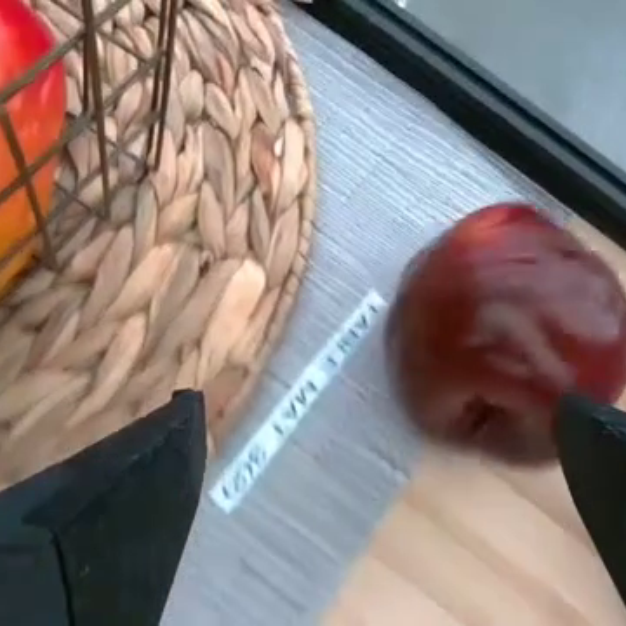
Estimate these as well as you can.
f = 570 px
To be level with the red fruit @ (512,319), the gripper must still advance 2.5 in.
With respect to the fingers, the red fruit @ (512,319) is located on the right.
